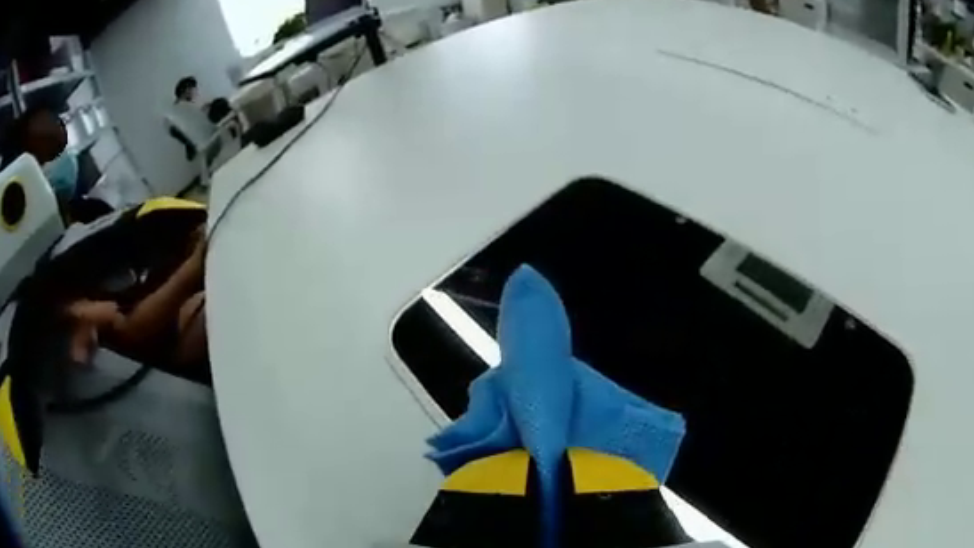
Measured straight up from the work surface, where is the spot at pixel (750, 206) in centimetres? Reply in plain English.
Measured up from the work surface, the spot at pixel (750, 206) is at 0.0 cm.
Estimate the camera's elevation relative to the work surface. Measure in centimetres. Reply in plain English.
The camera is 14.3 cm above the work surface.
